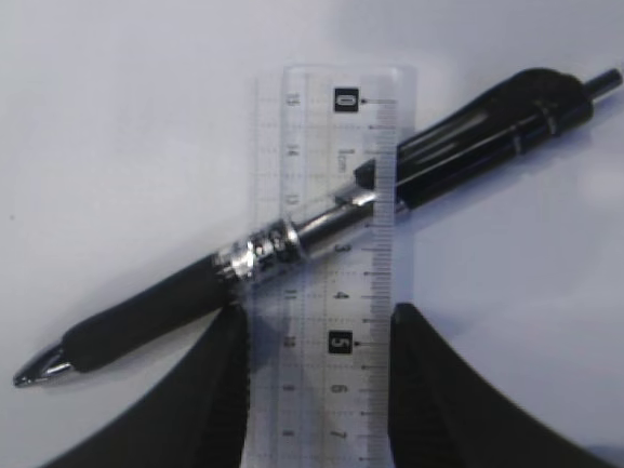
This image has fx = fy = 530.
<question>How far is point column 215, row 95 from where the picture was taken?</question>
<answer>Point column 215, row 95 sits about 0.121 m away.</answer>
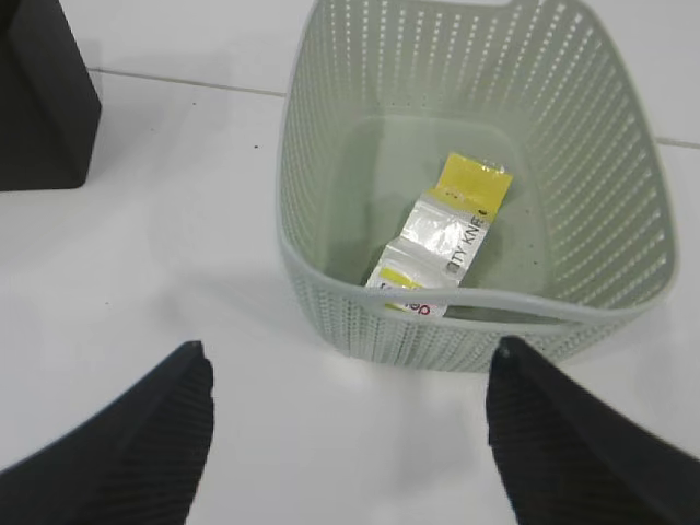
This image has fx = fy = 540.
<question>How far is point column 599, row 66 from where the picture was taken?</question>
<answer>Point column 599, row 66 sits about 0.277 m away.</answer>
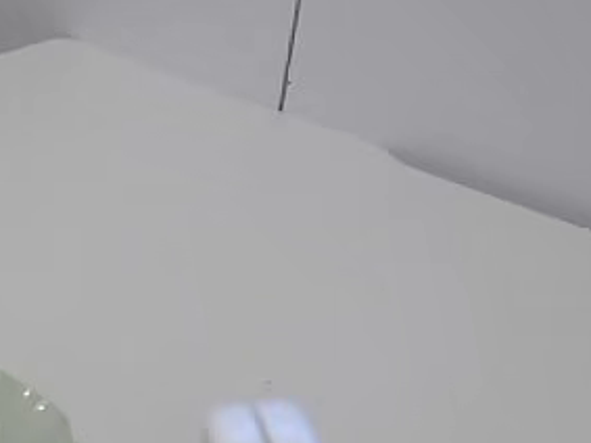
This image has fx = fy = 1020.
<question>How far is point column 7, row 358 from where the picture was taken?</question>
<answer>Point column 7, row 358 sits about 0.635 m away.</answer>
